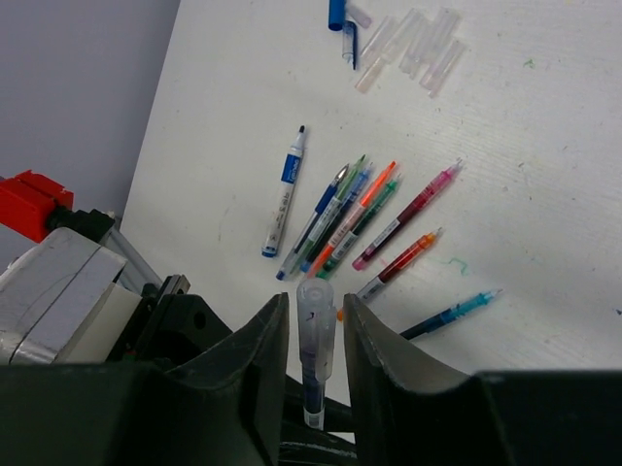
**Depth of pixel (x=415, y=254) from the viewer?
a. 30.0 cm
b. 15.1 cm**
a

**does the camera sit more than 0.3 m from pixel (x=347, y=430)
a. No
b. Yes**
a

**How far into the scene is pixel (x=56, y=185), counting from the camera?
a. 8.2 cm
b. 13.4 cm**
b

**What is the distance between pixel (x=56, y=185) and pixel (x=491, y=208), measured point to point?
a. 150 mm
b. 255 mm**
b

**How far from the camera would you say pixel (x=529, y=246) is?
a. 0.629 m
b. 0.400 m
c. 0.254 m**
c

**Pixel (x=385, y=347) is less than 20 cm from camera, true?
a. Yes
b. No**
a

